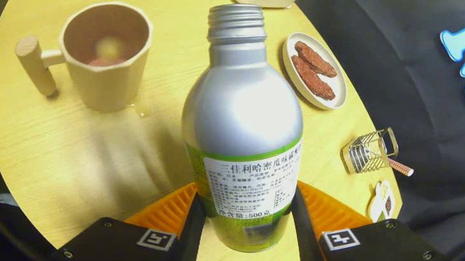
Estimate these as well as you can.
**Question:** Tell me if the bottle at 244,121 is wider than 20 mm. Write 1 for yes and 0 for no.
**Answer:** 1

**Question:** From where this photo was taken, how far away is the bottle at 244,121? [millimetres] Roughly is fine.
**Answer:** ~80 mm

